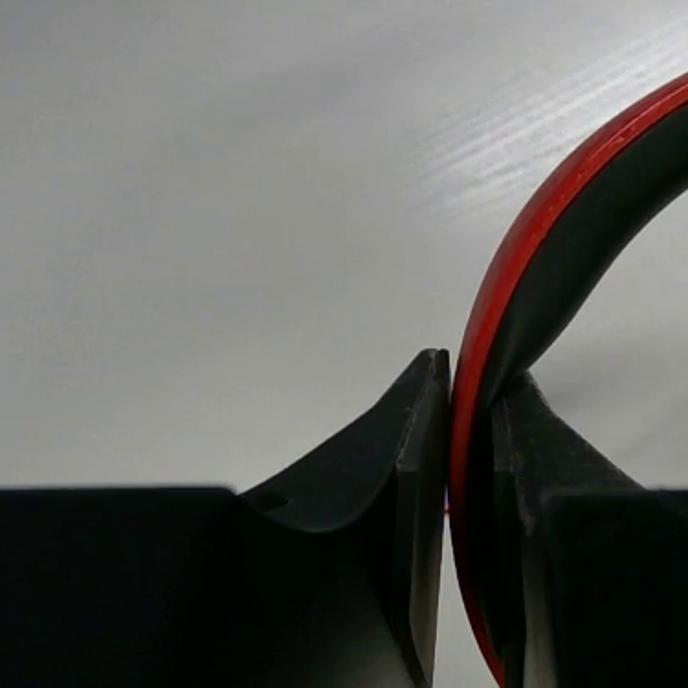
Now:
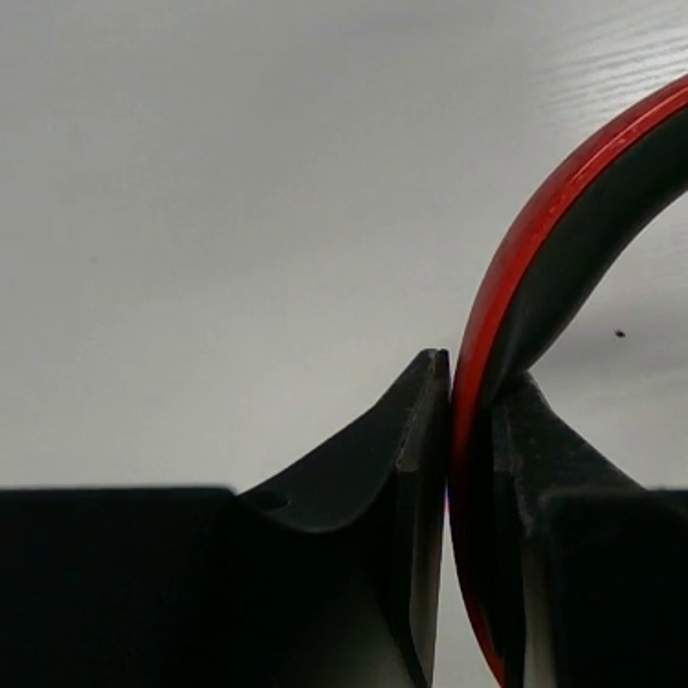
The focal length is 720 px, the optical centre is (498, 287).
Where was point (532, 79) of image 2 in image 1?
[314, 286]
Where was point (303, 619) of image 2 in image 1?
on the gripper
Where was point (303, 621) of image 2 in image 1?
on the gripper
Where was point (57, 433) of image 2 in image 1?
out of view
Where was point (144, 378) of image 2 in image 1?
out of view
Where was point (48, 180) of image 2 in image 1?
out of view
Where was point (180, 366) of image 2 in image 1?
out of view
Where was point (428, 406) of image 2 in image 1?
on the gripper
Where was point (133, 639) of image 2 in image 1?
on the gripper
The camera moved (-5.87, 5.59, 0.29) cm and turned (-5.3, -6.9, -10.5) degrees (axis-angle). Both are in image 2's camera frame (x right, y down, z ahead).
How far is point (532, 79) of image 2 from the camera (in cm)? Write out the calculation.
In image 1: (314, 286)
Lens distortion: small
Corrected for the turn = (314, 286) rotated by (5.3, 6.9, 10.5) degrees = (412, 195)
Parallax in x = 412 - 532 = -120 px
Pixels from centre = 412 - 498 = -86 px
Depth = (focal length * move right - pixels from centre * move ahead) / parallax = (720 * (-5.87) - (-86) * 0.29) / (-120) = (-4226.4 - (-24.94)) / (-120) = -4201.46 / (-120) = 35.0 cm
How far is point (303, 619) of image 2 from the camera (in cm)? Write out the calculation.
In image 1: it moves with the camera, so can't triangulate
Depth ~ 3.3 cm
